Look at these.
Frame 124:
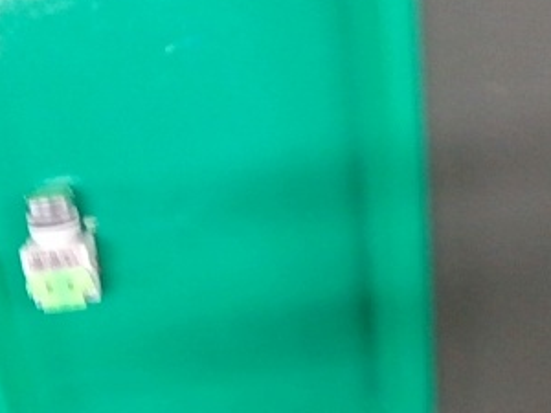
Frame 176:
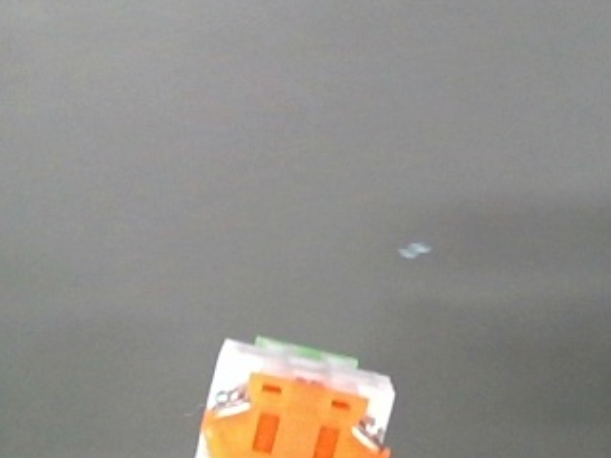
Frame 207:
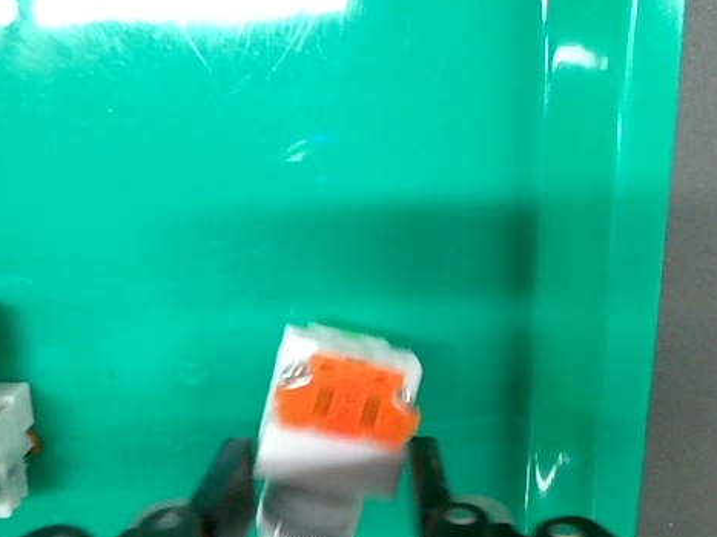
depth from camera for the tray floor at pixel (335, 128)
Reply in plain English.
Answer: From the viewpoint of this photo, the tray floor at pixel (335, 128) is 0.171 meters away.
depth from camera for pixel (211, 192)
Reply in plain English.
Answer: Pixel (211, 192) is at a depth of 0.174 meters.
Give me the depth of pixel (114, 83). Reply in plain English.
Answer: In camera coordinates, pixel (114, 83) has a depth of 0.165 meters.
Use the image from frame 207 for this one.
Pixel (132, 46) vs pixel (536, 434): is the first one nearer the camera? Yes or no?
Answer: yes
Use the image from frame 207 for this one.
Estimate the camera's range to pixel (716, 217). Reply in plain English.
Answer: The range from the camera to pixel (716, 217) is 0.183 meters.
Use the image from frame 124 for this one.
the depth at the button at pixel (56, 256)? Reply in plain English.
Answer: The camera is separated from the button at pixel (56, 256) by 0.374 meters.
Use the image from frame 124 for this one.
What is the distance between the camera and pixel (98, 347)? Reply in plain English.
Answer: Pixel (98, 347) sits 0.422 meters from the camera.
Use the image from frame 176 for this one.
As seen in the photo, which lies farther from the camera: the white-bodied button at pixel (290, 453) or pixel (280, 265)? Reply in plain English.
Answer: As for the white-bodied button at pixel (290, 453) and pixel (280, 265), the farther away is pixel (280, 265).
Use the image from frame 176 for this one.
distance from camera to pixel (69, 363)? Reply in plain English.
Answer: The camera sees pixel (69, 363) at a depth of 0.366 meters.
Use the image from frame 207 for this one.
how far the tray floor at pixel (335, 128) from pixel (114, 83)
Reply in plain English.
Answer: Taking depth into account, the tray floor at pixel (335, 128) and pixel (114, 83) are 0.062 meters apart.
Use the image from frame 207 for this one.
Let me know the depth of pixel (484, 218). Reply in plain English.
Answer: Pixel (484, 218) sits 0.179 meters from the camera.
